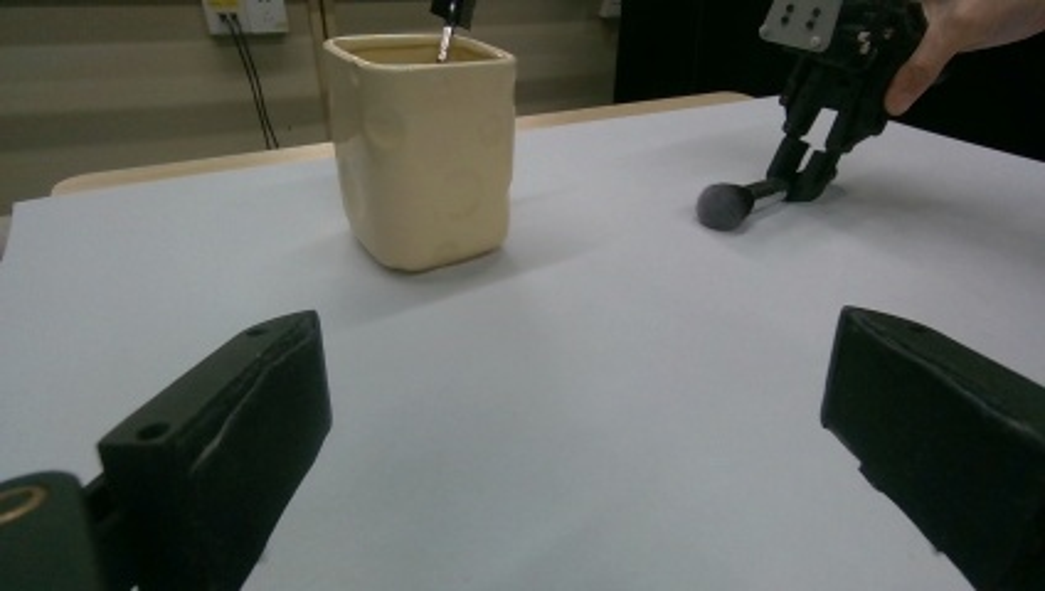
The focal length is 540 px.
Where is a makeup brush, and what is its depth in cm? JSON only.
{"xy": [740, 198], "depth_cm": 34.9}
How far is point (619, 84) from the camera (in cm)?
149.8
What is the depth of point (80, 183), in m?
0.422
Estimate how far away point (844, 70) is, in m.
0.368
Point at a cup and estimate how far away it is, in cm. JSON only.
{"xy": [422, 148], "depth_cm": 25.3}
